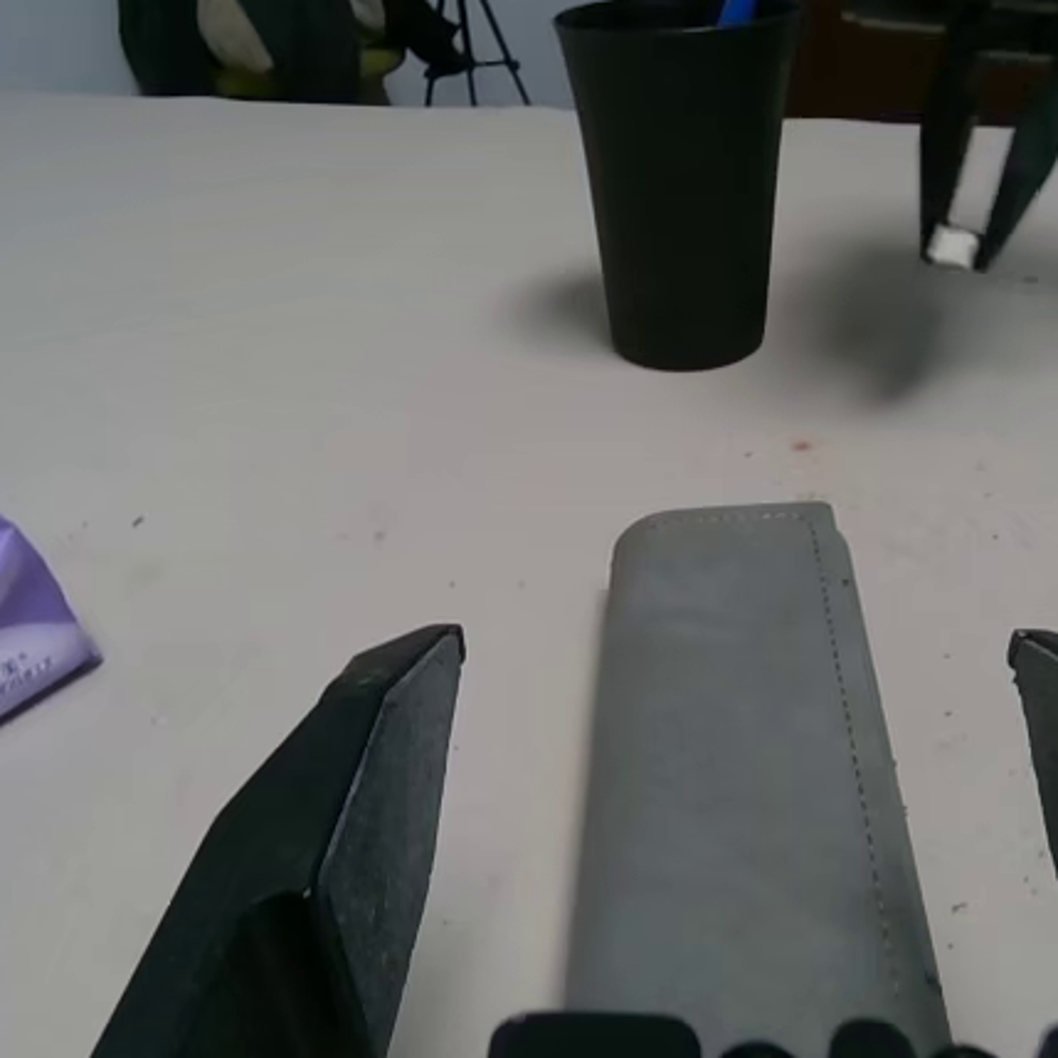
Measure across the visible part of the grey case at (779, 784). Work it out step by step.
True span ~ 5.5 cm
Opposite edges: (587, 800), (894, 776)
Apparent span = sqrt((894 - 587)**2 + (800 - 776)**2) = 308 px
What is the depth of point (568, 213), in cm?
51.4
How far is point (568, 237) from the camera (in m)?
0.483
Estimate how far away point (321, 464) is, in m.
0.322
